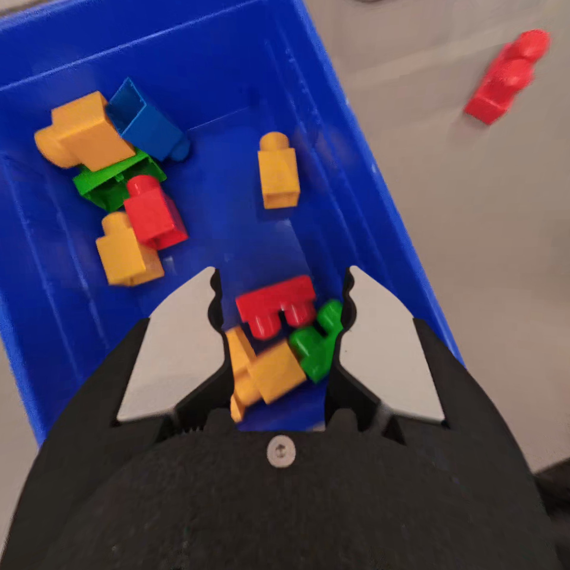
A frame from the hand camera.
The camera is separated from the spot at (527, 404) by 22.6 cm.
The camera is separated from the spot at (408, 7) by 24.9 cm.
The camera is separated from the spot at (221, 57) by 18.6 cm.
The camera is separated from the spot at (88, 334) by 16.2 cm.
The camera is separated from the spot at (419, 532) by 3.9 cm.
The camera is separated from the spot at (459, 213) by 23.6 cm.
